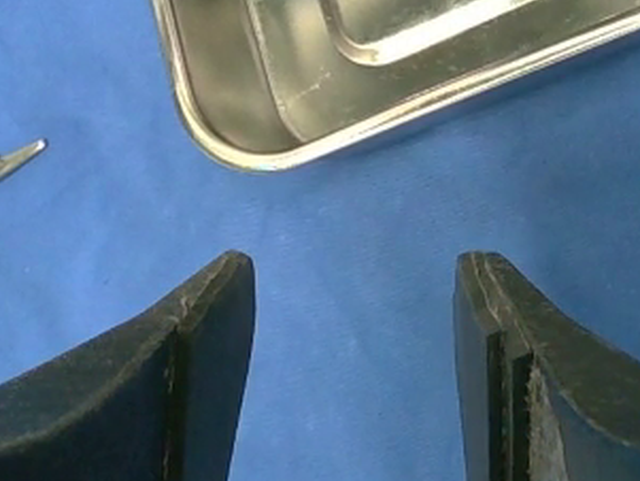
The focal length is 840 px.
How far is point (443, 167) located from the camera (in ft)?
0.789

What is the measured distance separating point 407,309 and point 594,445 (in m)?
0.184

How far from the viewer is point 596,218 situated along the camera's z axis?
0.221 m

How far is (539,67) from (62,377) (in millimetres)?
135

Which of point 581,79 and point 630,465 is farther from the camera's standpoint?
point 581,79

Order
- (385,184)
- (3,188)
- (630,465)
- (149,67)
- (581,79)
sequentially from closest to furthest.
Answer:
(630,465) < (581,79) < (385,184) < (149,67) < (3,188)

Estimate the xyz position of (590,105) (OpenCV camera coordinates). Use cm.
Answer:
(7.4, -3.7, 22.1)

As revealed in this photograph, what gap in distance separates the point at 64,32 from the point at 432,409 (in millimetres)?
185

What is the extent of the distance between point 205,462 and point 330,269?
144 millimetres

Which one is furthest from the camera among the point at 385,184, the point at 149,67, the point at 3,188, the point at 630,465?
the point at 3,188

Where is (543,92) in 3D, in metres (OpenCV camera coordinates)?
(0.063, -0.041, 0.227)

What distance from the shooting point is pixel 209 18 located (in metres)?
0.250

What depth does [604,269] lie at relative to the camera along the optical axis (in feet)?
0.722

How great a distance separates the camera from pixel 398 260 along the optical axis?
24.7 cm

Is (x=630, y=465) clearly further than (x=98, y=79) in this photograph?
No

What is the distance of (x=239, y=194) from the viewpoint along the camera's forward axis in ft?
0.890

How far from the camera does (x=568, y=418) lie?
0.072 metres

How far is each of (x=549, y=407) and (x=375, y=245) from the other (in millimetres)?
173

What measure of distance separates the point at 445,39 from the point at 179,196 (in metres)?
0.102

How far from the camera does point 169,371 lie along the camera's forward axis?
0.097 m

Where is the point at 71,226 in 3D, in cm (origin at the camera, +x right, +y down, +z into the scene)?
(-8.6, -0.5, 30.1)

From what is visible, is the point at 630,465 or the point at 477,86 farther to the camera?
the point at 477,86

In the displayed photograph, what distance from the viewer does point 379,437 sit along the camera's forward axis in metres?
0.249
